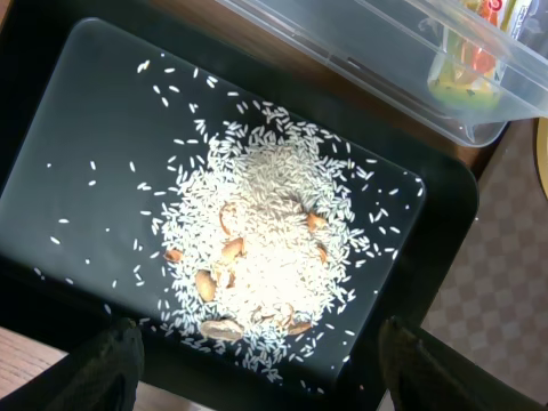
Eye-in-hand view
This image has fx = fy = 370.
Tool tip moves 51 mm along its heading. Still short of the black tray near [58, 317] afterwards? Yes or no? Answer: yes
Which direction and how far sideways to align the fingertips with the black tray near [58, 317] in mm? Just the number. Use signs: + is left. Answer: +119
